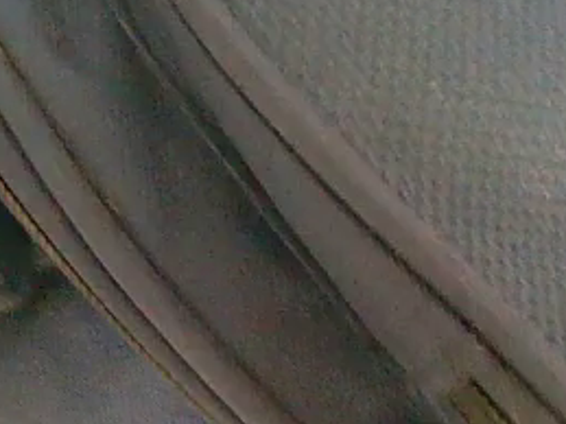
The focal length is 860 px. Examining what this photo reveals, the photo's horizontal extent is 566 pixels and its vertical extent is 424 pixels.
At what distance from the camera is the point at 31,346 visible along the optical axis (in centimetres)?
11.9

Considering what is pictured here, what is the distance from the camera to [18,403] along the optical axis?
0.120 m

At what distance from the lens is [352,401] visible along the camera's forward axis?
105 mm

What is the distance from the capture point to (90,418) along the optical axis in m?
0.118

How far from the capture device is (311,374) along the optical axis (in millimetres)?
106

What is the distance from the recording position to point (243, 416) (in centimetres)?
10.5
